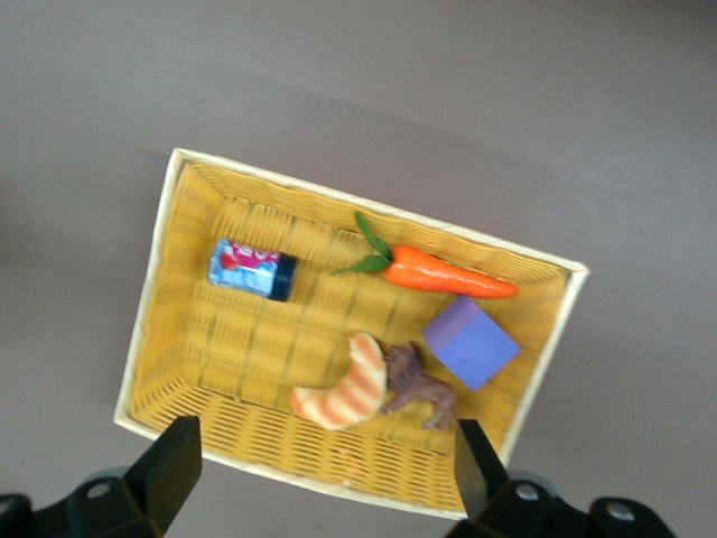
Pointing the fingers straight at the carrot seen at (407,266) calls for a shift of 5.8 centimetres right and 3.4 centimetres up.
In the photo, the brown basket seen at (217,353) is found to the left of the gripper.
In the pointing direction, the distance still to close between the jaws and the brown basket is 30.3 centimetres.
In the gripper's forward direction, the gap from the tips to the carrot seen at (407,266) measures 26.6 centimetres.
